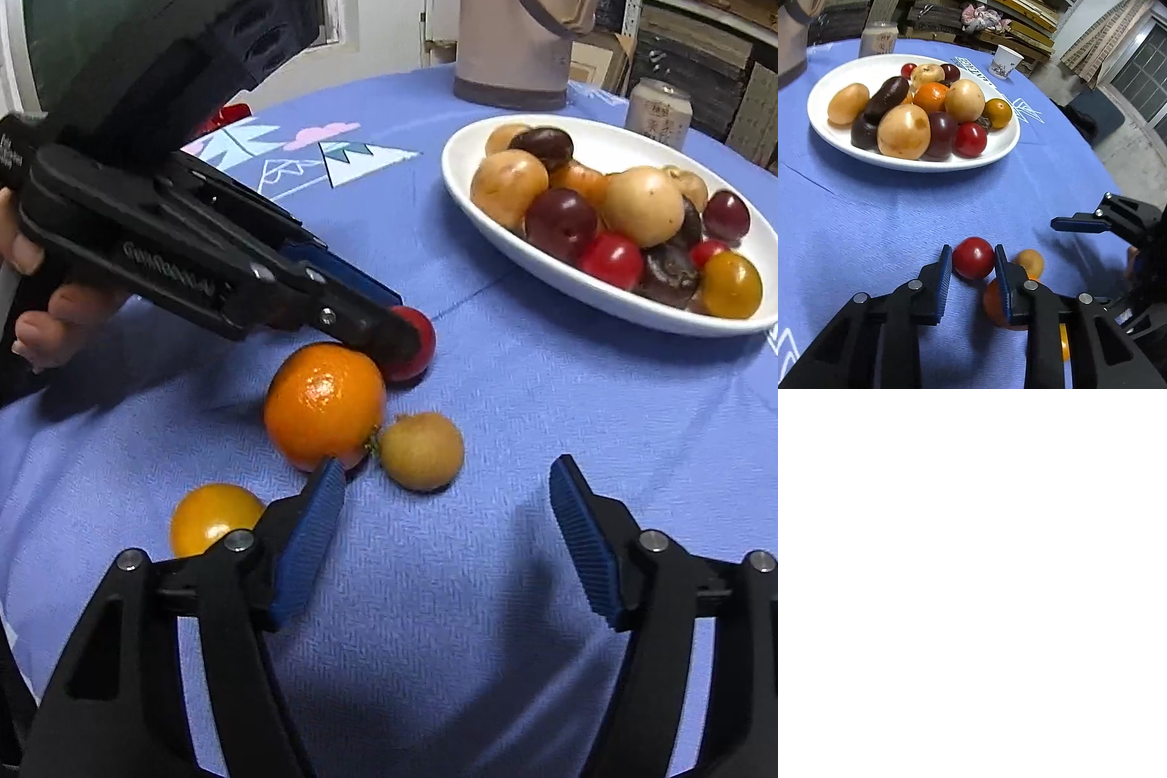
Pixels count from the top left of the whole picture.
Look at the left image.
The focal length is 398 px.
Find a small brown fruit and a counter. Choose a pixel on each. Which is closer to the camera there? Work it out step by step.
Small brown fruit: at (422, 451), depth ≈ 12.6 cm
Counter: at (582, 404), depth ≈ 16.3 cm
Comparison: 12.6 < 16.3
Closer: small brown fruit
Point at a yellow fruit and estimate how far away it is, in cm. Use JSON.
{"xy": [212, 515], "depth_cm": 9.8}
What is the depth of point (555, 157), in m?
0.199
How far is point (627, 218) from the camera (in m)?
0.168
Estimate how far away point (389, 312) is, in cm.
13.7
